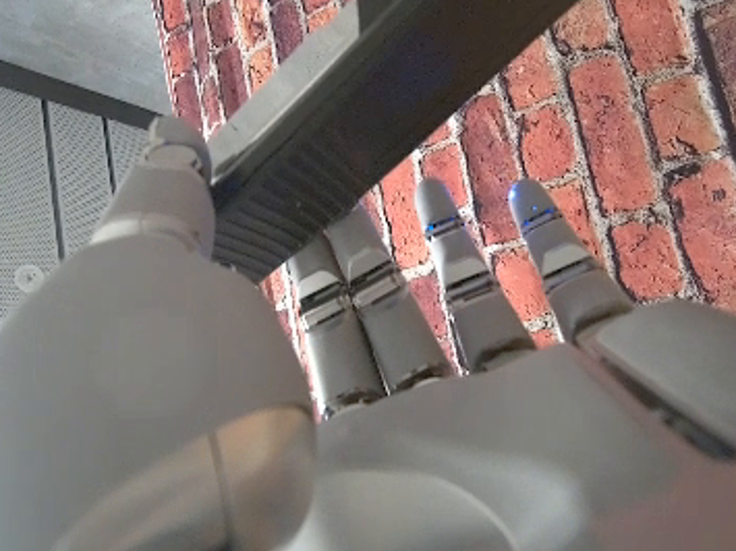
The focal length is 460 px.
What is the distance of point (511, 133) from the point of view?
23.84 inches

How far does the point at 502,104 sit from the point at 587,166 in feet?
0.426

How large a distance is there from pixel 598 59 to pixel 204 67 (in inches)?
26.57

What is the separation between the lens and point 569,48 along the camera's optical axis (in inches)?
22.92

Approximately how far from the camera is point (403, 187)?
0.672 meters

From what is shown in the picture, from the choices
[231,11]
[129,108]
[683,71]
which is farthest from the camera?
[129,108]

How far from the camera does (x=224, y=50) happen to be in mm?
840

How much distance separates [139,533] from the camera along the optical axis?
0.041 meters

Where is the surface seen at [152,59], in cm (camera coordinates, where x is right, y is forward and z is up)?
(-67.3, 138.7, 61.8)

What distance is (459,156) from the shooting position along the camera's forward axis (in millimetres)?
635

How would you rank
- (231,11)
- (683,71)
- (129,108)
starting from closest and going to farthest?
(683,71)
(231,11)
(129,108)

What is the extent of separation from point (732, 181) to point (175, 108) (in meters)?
0.895

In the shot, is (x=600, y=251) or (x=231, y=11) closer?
(x=600, y=251)

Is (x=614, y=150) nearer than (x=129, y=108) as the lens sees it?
Yes

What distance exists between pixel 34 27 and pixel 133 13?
258 millimetres

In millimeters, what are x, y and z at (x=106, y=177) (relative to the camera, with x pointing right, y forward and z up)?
(-861, 1461, 297)

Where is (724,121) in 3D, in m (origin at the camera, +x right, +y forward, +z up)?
(0.382, 0.521, 0.153)

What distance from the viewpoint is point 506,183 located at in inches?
23.83

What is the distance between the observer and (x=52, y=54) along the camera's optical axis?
4.138 feet

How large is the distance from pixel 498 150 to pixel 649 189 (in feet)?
0.574

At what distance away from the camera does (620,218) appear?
0.554 metres

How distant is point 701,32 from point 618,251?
0.768 feet

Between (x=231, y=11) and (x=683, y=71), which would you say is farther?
(x=231, y=11)
